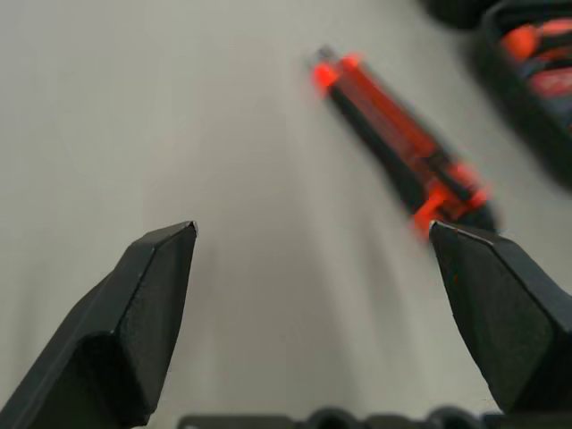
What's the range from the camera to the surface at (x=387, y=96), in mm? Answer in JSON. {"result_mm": 191}
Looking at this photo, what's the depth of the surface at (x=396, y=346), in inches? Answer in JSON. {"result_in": 5.6}
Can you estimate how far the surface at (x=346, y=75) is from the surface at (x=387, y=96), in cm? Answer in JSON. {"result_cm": 2.8}
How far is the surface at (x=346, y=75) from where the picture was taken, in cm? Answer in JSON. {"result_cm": 20.1}
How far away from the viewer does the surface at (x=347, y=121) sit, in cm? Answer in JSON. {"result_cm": 19.5}
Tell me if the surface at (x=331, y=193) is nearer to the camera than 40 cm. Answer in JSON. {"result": true}
